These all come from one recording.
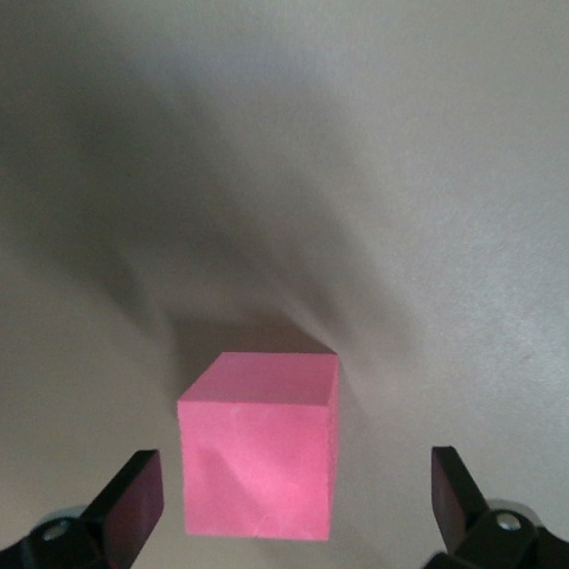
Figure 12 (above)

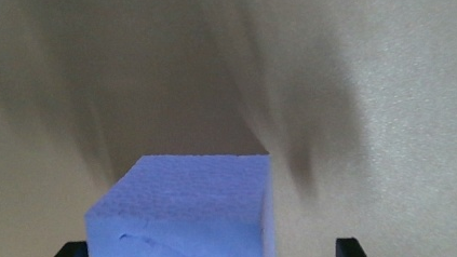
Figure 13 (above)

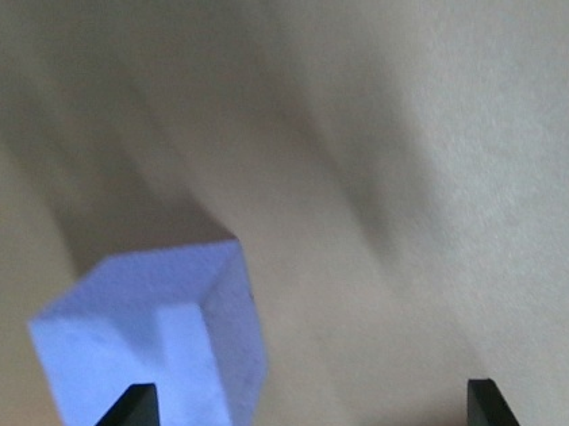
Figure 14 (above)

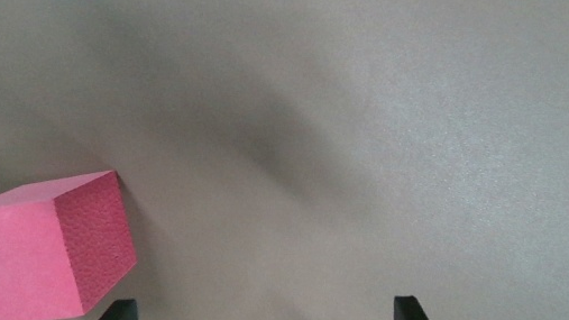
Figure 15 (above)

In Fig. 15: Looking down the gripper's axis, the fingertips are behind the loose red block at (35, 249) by 39 millimeters.
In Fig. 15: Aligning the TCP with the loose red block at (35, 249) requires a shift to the left.
